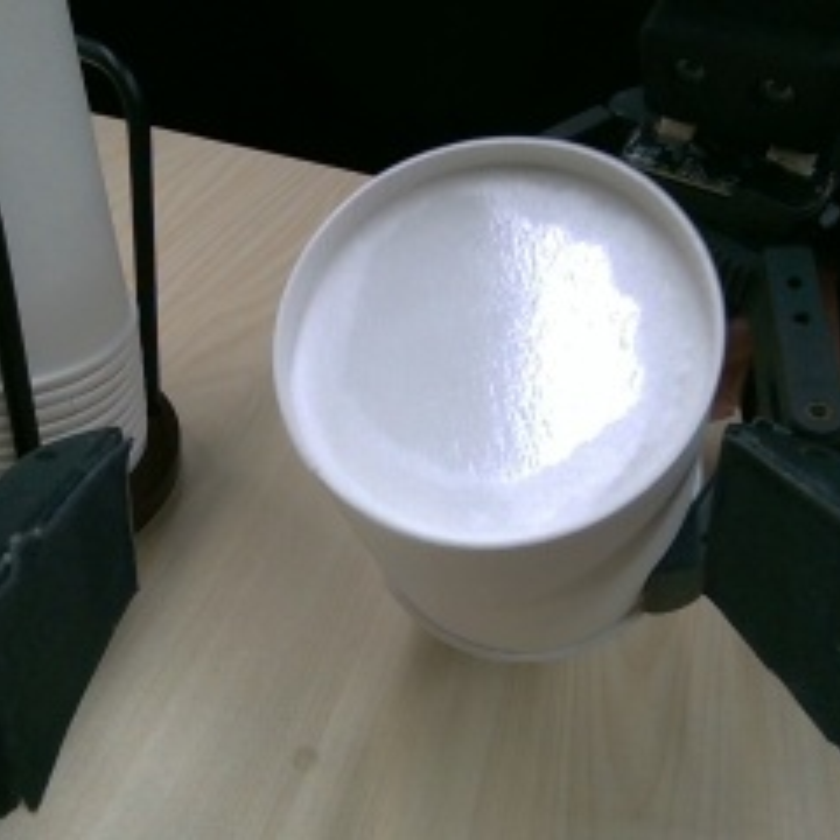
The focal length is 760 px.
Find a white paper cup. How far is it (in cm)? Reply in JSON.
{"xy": [498, 330], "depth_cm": 9.2}
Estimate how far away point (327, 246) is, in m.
0.100
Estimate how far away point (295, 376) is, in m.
0.097
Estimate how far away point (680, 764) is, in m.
0.197
